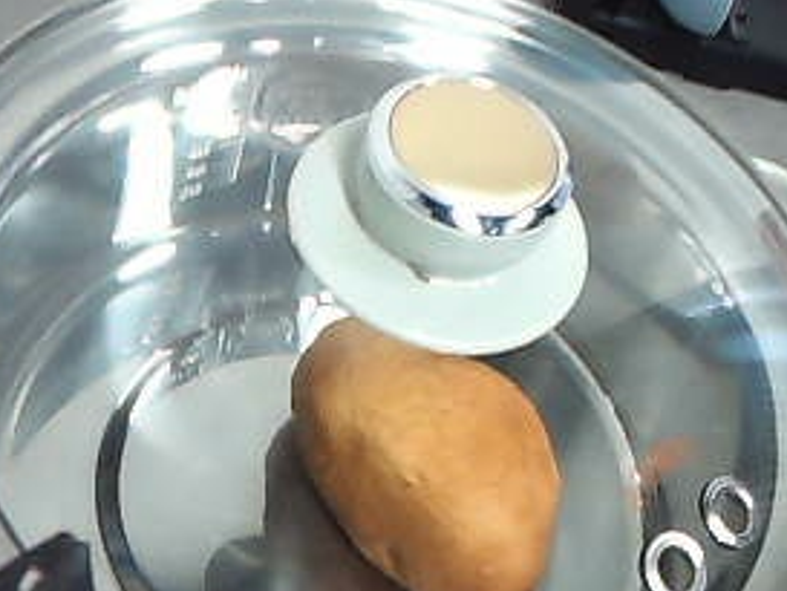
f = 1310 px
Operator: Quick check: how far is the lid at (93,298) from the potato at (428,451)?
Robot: 10.8 cm
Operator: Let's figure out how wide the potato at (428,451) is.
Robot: 6.2 cm
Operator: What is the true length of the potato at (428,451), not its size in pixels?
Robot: 8.8 cm
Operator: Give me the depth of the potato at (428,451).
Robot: 34.6 cm
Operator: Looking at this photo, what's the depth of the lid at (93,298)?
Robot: 37.2 cm
